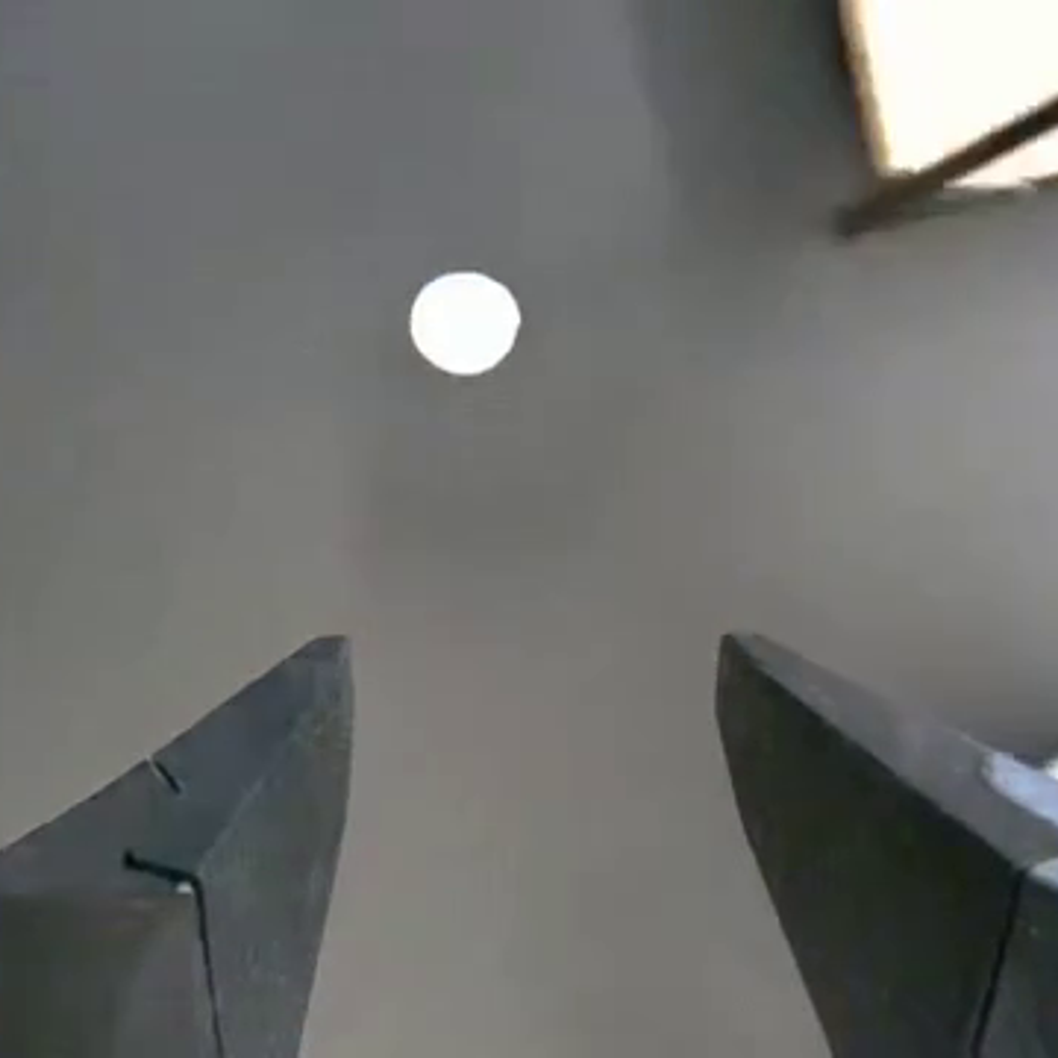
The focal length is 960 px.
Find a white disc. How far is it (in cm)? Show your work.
Position in the image: (465, 324)
Edge pixels: (426, 284), (503, 361)
Span in the image = sqrt((503 - 426)^2 + (361 - 284)^2) = 109 px
Real span: about 3.6 cm
Depth = focal length * real span / span in the image = 960 * 3.6 / 109 = 31.7 cm
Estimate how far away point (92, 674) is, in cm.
33.4
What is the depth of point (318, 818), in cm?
8.9
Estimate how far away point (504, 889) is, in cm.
33.8
